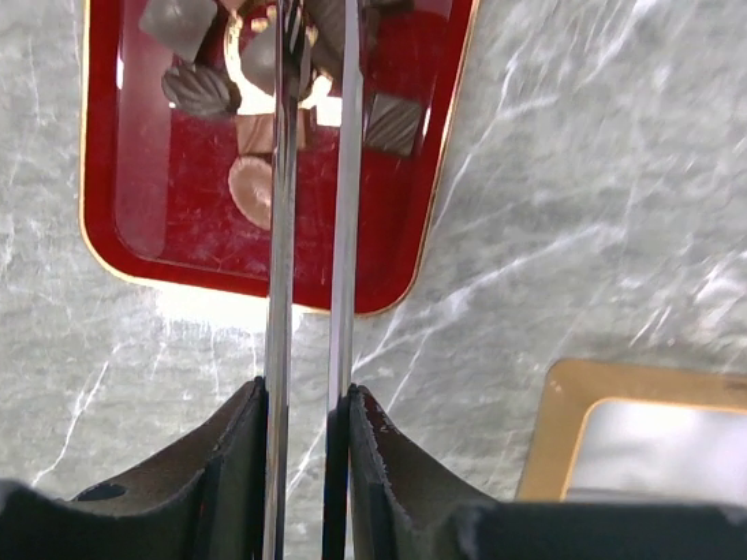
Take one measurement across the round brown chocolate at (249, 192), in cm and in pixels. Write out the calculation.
True size ~ 3.0 cm
Edge pixels: (249, 221), (251, 157)
Apparent size = sqrt((251 - 249)**2 + (221 - 157)**2) = 64 px
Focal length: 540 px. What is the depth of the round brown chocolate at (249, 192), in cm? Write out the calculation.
Distance from the camera = focal length * true size / apparent size = 540 * 3.0 / 64 = 25.3 cm
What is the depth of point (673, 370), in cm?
29.4
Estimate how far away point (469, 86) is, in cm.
25.4
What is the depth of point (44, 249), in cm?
28.5
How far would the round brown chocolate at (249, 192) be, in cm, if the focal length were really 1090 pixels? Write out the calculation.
Distance from the camera = focal length * true size / apparent size = 1090 * 3.0 / 64 = 51.1 cm
